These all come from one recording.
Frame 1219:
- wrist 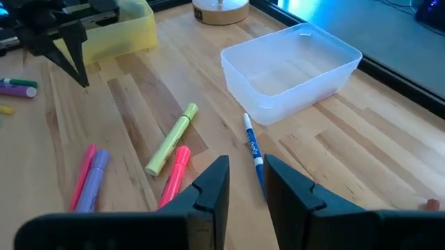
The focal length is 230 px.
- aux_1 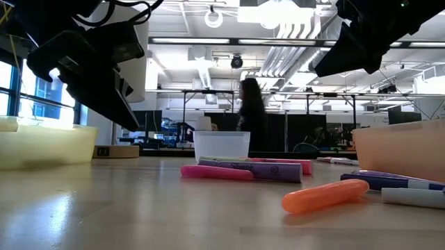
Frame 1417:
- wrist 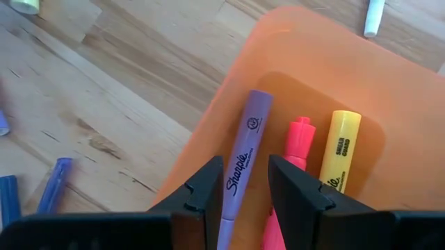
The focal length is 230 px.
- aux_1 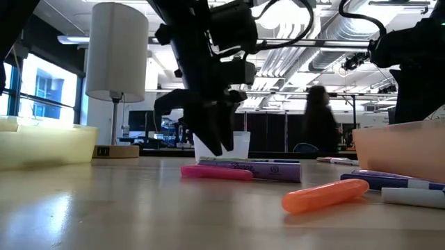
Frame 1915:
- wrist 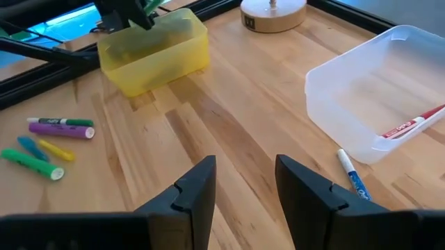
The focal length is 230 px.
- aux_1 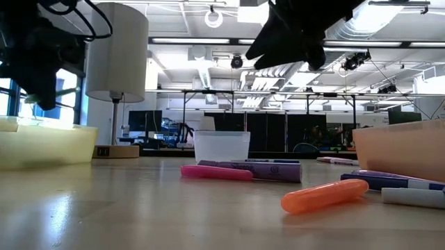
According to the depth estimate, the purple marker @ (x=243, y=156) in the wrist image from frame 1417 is 15 cm from the camera.
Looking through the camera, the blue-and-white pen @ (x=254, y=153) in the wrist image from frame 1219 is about 29 cm away.
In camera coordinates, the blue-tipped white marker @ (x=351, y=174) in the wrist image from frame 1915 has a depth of 26 cm.
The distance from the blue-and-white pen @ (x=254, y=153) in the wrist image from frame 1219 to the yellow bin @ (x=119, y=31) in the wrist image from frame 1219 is 35 cm.
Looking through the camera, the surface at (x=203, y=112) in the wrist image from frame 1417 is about 18 cm away.
